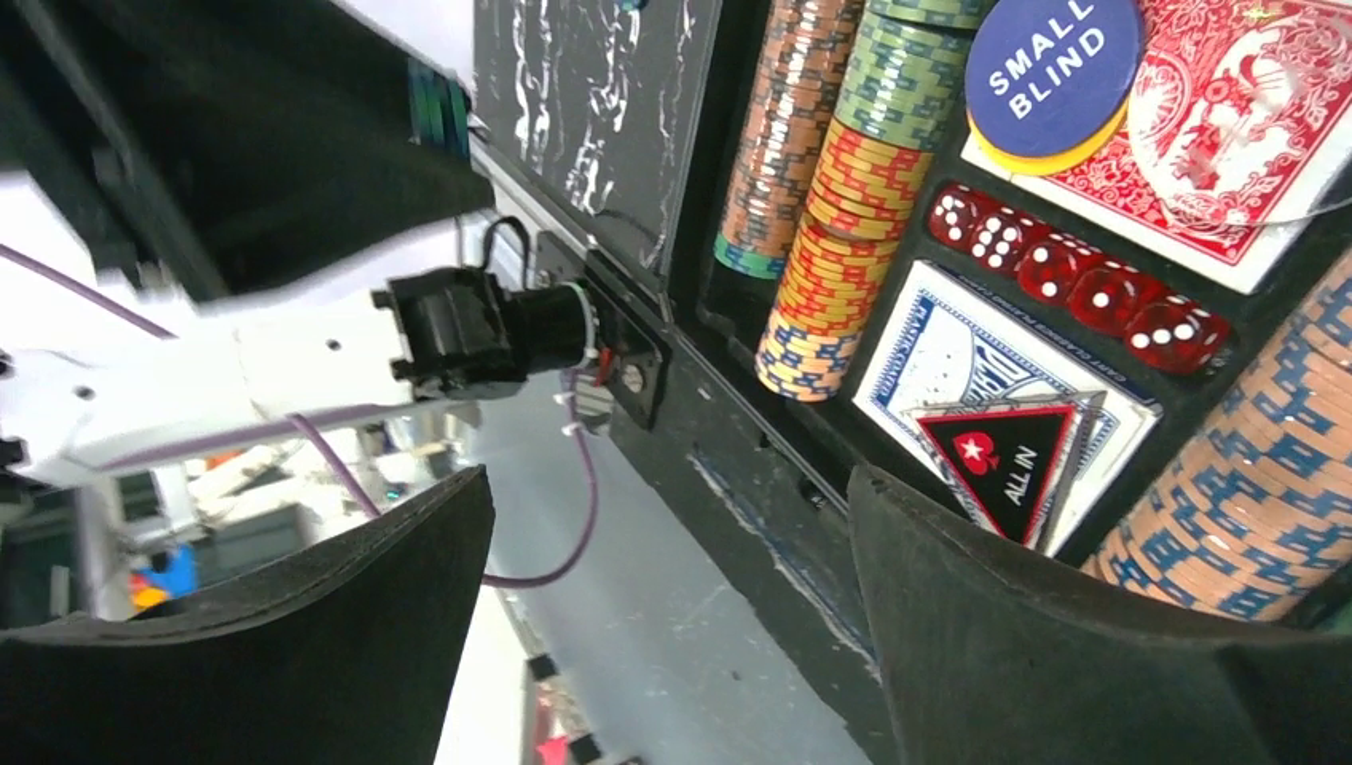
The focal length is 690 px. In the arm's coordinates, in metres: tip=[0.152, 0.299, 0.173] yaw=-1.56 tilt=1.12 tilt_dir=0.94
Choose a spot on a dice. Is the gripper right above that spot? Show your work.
Dice: pixel (1175, 335)
Going straight down, the gripper lands at: (1024, 383)
Offset right in the image ≈ 0.038 m
Offset up in the image ≈ 0.023 m
Image right, in the arm's axes = (cos(yaw), sin(yaw)) = (cos(-1.56), sin(-1.56)) = (0.011, -1.000)
Image up, in the arm's axes = (-sin(yaw), cos(yaw)) = (1.000, 0.011)
Move = offset right * image right + offset up * image up = 0.038 * (0.011, -1.000) + 0.023 * (1.000, 0.011) = (0.023, -0.038) m
Goal = tip + move = (0.152, 0.299) + (0.023, -0.038) = (0.175, 0.261) m
Length of the move = sqrt(0.023^2 + (-0.038)^2) = 0.044 m
Lined up (within 0.02 m)? 0.044 >= 0.02, so no
